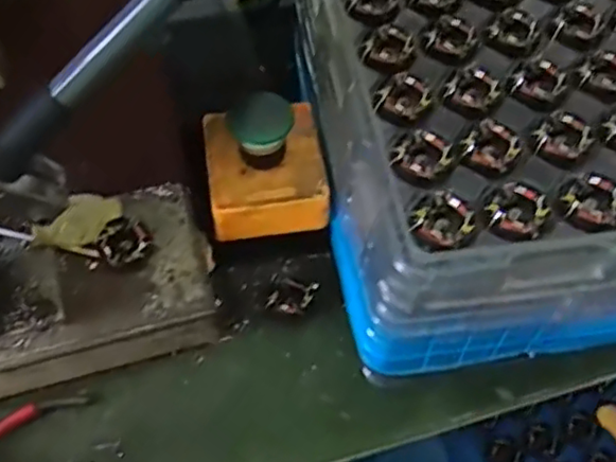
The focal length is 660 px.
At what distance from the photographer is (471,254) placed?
309 millimetres

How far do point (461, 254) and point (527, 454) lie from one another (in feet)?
1.294

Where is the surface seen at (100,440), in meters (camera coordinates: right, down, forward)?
(-0.121, 0.122, 0.377)

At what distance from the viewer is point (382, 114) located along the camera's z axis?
35.9cm

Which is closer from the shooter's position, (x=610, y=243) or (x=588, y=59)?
(x=610, y=243)

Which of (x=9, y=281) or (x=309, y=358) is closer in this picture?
(x=9, y=281)

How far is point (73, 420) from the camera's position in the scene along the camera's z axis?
38.2 cm

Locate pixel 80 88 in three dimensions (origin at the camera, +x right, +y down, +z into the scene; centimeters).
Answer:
(-8.8, -5.5, 24.8)

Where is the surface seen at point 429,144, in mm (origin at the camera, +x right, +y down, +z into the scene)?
(63, -45, 347)

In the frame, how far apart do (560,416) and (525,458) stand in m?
0.056

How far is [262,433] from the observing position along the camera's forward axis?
38.7 cm

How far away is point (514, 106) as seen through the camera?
14.35 inches

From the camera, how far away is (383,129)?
35.1cm

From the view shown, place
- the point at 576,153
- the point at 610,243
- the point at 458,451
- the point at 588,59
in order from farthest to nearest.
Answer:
the point at 458,451 > the point at 588,59 > the point at 576,153 > the point at 610,243

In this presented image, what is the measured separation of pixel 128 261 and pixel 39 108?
13.6cm

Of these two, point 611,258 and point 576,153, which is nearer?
point 611,258

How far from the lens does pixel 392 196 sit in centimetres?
32.6

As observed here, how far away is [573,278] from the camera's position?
12.52 inches

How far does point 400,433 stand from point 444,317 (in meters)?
0.094

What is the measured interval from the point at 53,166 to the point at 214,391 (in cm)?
17.5

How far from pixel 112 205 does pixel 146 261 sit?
0.041 metres

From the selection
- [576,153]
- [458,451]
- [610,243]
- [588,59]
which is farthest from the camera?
[458,451]

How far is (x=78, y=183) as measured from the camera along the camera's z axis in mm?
365
